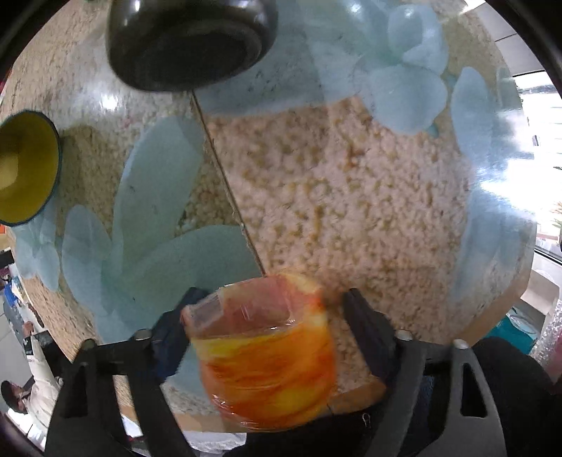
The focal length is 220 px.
Of the pair the surface at (288, 139) and the surface at (438, 274), the one farther out is the surface at (438, 274).
The distance of the surface at (211, 386) from the surface at (428, 121) is about 18 centimetres.
The photo places the surface at (191, 163) at a depth of 10 centimetres.
